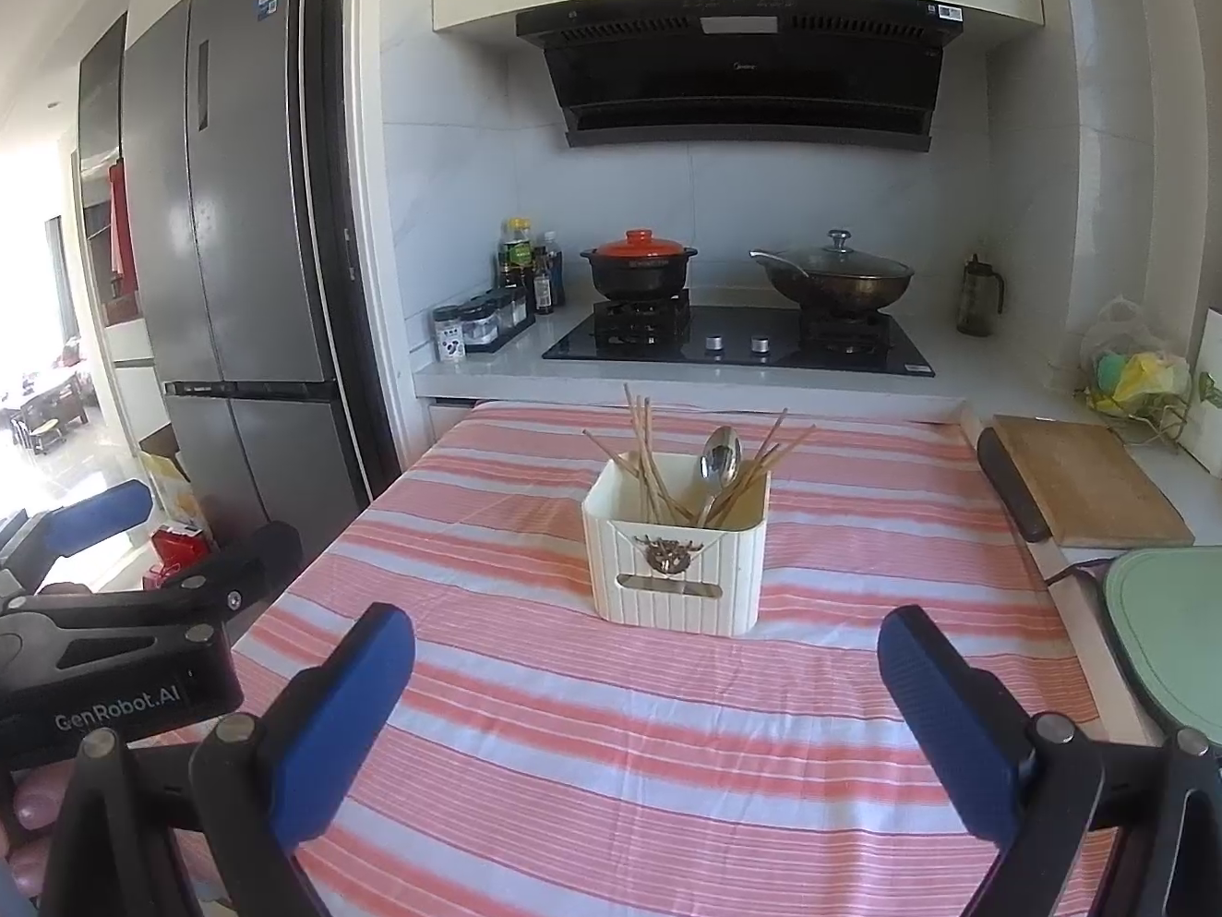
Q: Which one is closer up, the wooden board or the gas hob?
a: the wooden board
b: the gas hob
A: a
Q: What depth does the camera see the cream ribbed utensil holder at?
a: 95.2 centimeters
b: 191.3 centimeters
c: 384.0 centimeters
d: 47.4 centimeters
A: d
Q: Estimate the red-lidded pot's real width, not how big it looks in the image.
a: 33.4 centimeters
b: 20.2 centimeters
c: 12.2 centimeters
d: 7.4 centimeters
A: b
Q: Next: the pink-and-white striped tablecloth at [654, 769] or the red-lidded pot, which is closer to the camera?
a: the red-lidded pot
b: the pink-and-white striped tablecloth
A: b
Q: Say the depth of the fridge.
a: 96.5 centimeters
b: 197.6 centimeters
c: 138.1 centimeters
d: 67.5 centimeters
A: a
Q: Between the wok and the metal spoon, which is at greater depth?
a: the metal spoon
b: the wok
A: b
